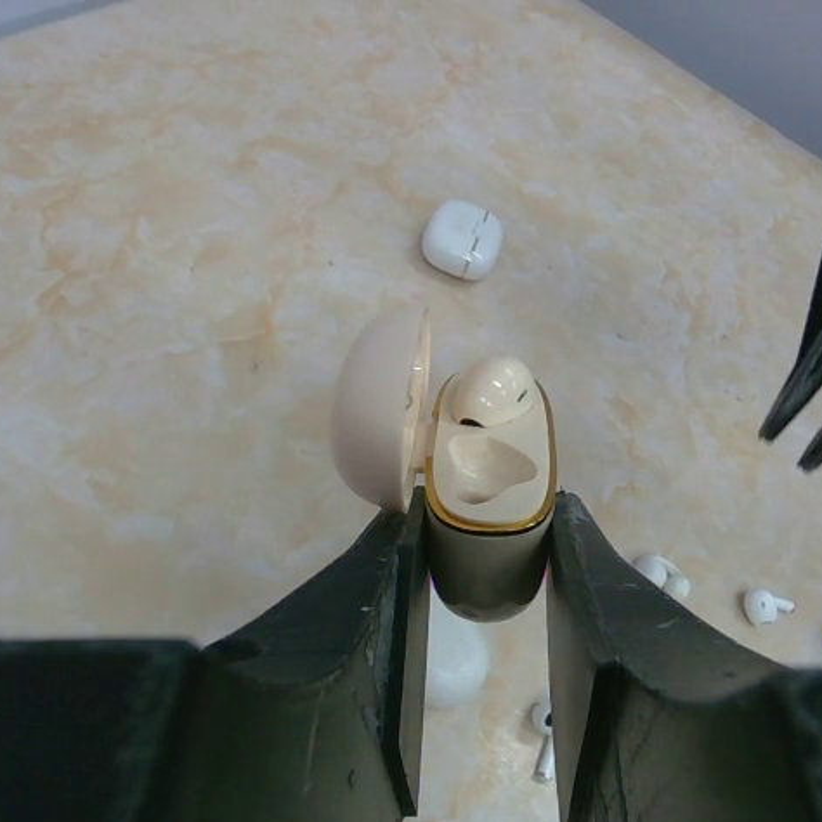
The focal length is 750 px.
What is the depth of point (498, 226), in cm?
45.7
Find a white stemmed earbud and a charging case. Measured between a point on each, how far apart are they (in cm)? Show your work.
White stemmed earbud: pixel (496, 382), depth ≈ 13.7 cm
Charging case: pixel (486, 467), depth ≈ 12.7 cm
Difference across the image ≈ 1.5 cm
Depth difference = 13.7 − 12.7 = 1.0 cm
Straight-line distance = √(difference across the image² + depth difference²) = √(1.5² + 1.0²) = 1.8 cm
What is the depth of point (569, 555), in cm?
10.7
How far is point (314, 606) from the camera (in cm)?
8.8
